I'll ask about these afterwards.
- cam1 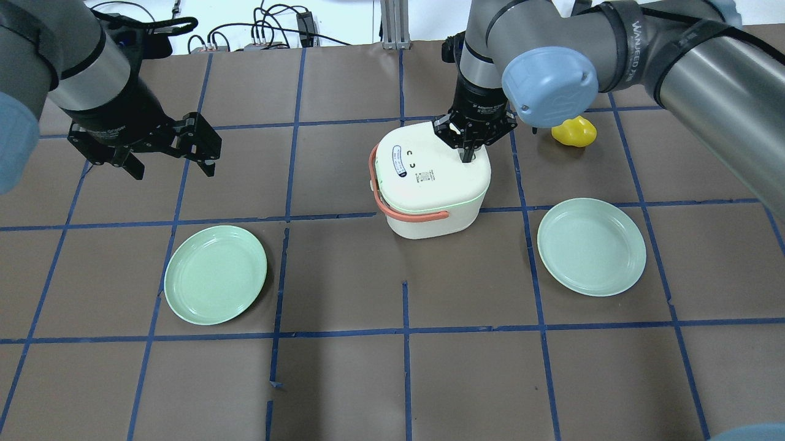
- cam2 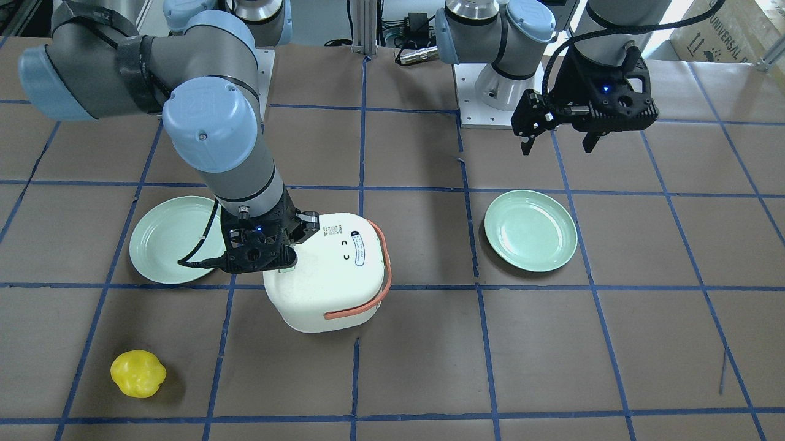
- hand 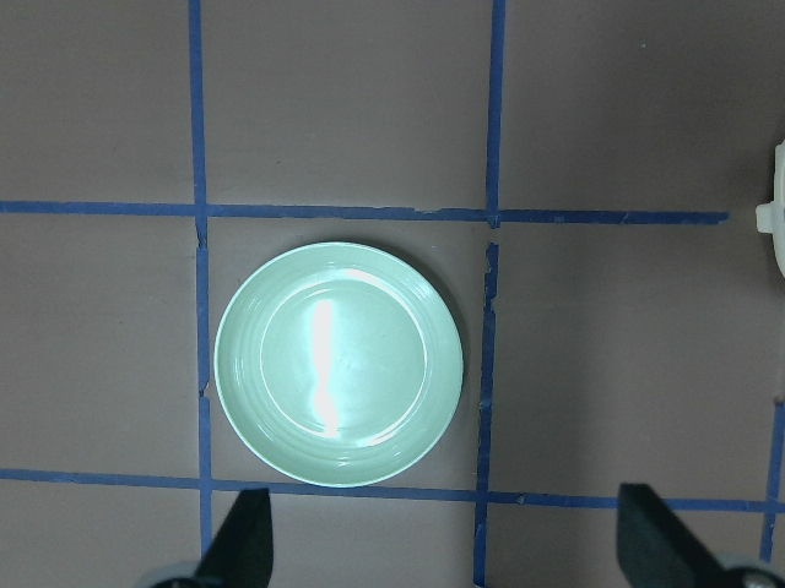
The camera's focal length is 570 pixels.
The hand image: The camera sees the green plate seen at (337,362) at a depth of 48.3 centimeters.
